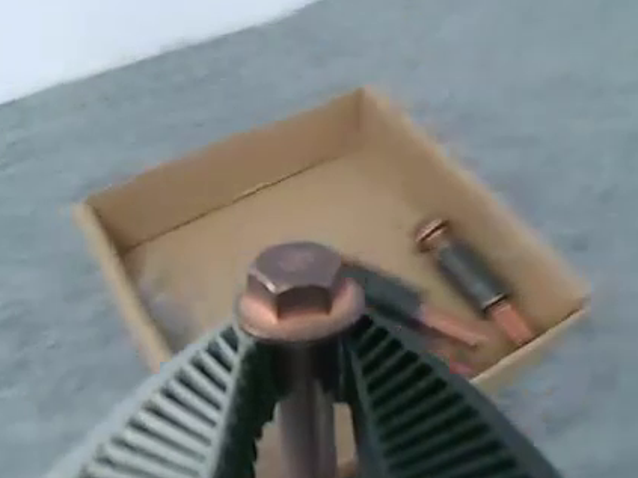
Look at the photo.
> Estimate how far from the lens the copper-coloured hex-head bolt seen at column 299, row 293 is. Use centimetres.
The camera's distance to the copper-coloured hex-head bolt seen at column 299, row 293 comes out to 11.0 cm.
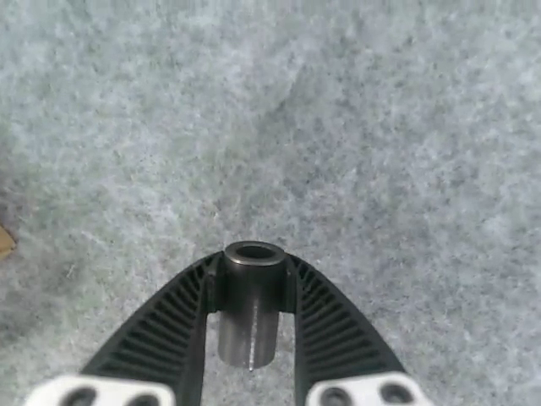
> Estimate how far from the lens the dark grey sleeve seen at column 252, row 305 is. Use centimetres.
The camera's distance to the dark grey sleeve seen at column 252, row 305 comes out to 11.4 cm.
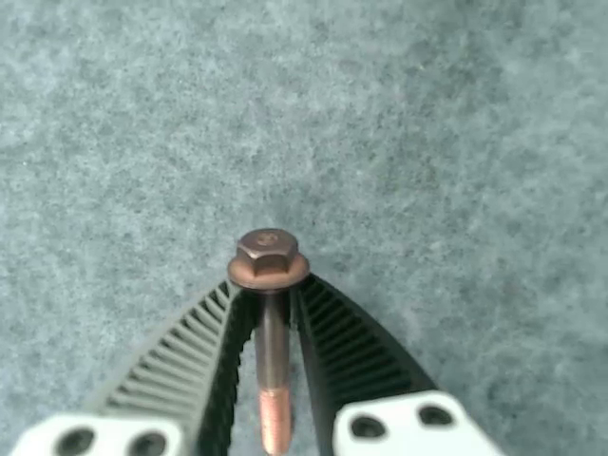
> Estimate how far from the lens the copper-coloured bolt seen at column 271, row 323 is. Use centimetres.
The camera's distance to the copper-coloured bolt seen at column 271, row 323 comes out to 11.9 cm.
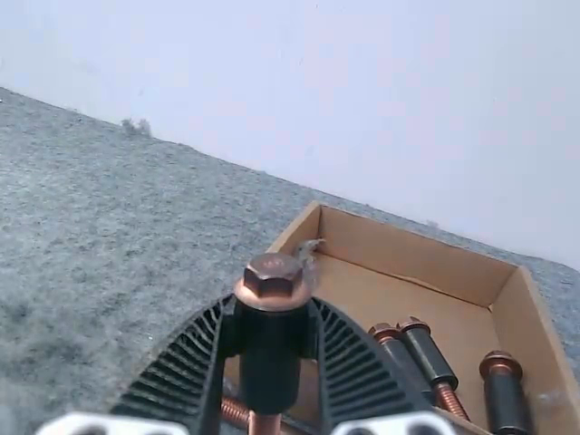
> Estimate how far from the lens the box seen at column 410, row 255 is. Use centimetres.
The camera's distance to the box seen at column 410, row 255 comes out to 31.5 cm.
